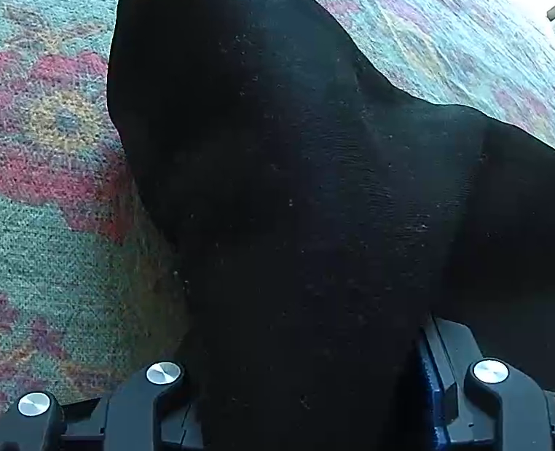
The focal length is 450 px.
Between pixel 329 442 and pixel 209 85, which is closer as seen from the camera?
pixel 329 442

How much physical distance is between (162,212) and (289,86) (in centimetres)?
4.9

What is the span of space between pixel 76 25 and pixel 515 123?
1.309 feet

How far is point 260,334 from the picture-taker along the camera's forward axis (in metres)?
0.089

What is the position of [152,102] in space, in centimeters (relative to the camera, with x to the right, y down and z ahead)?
(-3.6, -3.4, 12.1)

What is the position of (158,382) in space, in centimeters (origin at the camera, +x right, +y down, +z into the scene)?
(-2.4, 3.1, 8.3)

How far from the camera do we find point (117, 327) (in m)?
0.119

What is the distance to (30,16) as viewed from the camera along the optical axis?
0.457 feet

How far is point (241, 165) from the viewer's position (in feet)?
0.340

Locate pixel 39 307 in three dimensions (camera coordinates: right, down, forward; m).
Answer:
(-0.065, 0.023, 0.108)

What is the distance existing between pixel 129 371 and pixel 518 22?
2.895 ft

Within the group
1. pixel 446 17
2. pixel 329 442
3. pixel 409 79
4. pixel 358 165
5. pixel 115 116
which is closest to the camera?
pixel 329 442

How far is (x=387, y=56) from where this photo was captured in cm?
28.3

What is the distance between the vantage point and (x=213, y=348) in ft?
0.300

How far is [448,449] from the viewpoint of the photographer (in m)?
0.068

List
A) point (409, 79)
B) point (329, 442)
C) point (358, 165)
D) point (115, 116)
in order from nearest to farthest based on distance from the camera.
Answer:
point (329, 442), point (358, 165), point (115, 116), point (409, 79)

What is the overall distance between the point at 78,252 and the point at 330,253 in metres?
0.074

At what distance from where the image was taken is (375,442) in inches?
3.35

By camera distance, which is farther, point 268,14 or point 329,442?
point 268,14

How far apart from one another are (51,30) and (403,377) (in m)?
0.164

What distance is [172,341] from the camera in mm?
127

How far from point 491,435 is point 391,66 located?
0.851 ft
